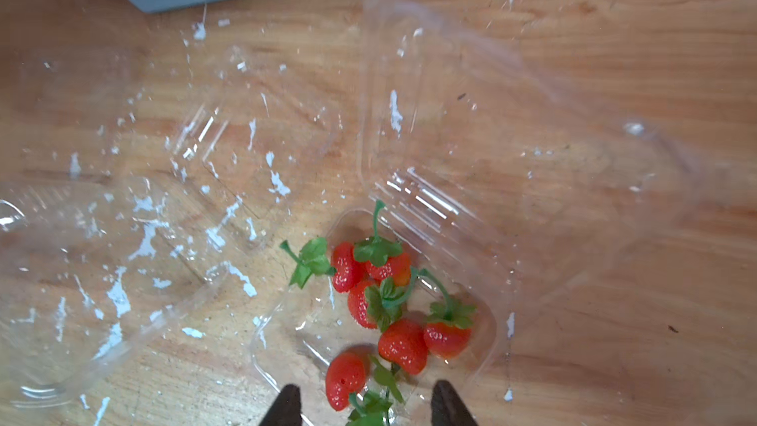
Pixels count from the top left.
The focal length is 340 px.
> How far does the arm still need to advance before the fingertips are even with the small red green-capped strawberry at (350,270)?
Something like 4 in.
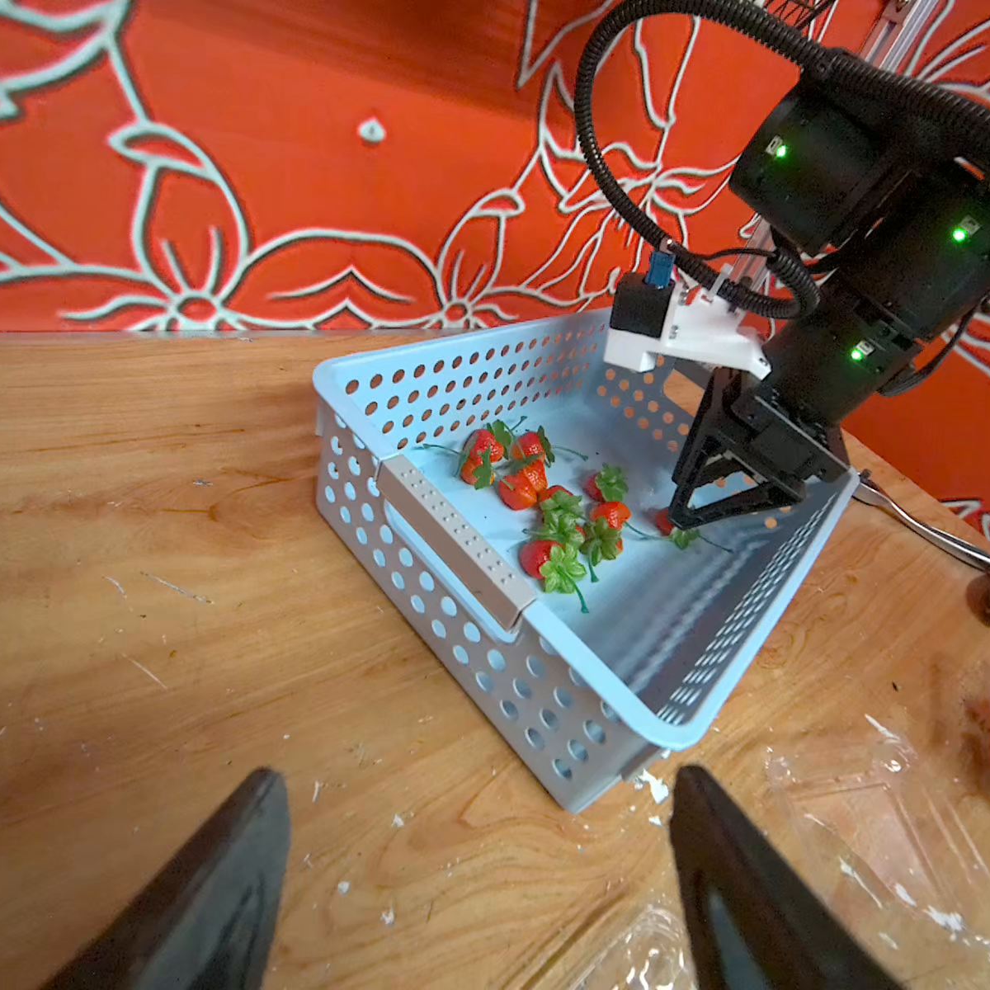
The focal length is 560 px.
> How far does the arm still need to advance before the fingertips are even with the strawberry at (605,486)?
Something like 11 in.
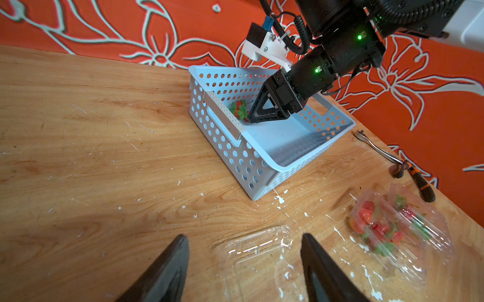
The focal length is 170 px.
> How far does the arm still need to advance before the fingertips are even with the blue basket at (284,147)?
Something like 10 in.
